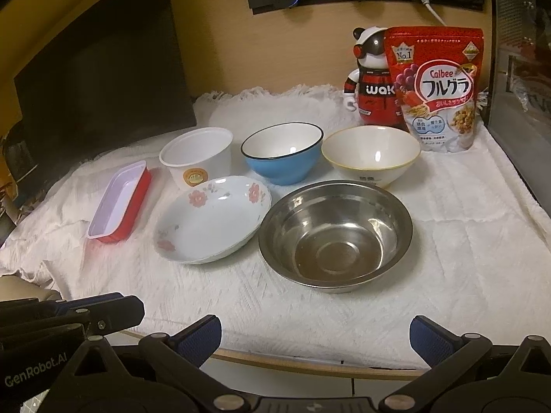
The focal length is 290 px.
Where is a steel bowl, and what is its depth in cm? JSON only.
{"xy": [336, 235], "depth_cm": 37.9}
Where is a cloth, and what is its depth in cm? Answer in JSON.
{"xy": [486, 235], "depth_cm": 34.8}
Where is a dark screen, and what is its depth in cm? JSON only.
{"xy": [97, 72], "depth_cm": 47.0}
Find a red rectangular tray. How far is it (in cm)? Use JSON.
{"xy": [121, 200], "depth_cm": 51.0}
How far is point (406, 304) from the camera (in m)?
0.305
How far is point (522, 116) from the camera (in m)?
0.362
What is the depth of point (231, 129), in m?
0.598
